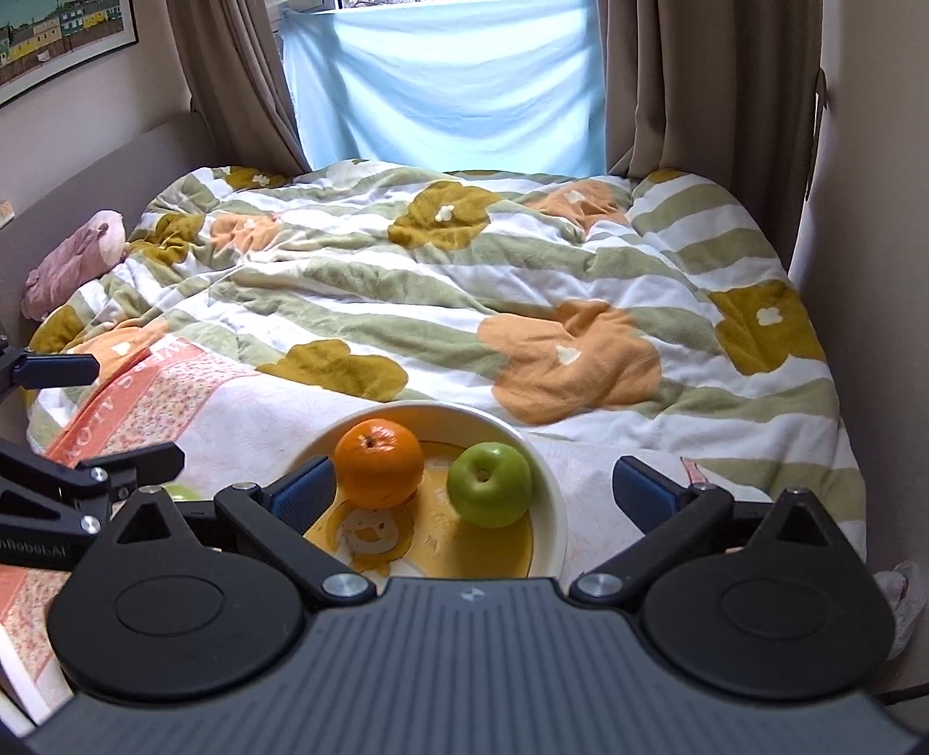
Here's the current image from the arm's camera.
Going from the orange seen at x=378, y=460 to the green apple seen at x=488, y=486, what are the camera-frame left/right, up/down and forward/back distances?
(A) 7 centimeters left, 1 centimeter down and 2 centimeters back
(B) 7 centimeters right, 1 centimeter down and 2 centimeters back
B
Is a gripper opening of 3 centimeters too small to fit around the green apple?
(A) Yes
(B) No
A
